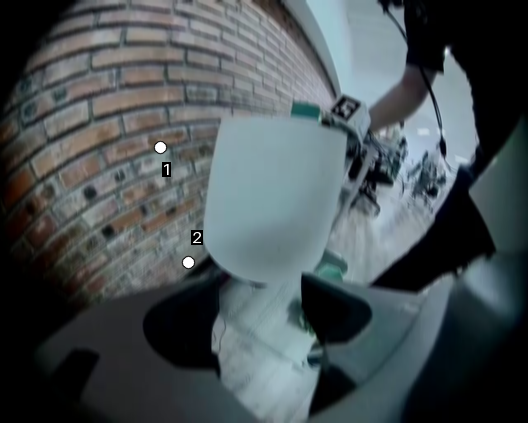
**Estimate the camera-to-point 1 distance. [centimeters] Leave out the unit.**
26.3

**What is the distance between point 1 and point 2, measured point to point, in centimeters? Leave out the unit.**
50.1

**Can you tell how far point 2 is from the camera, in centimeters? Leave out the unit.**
52.8

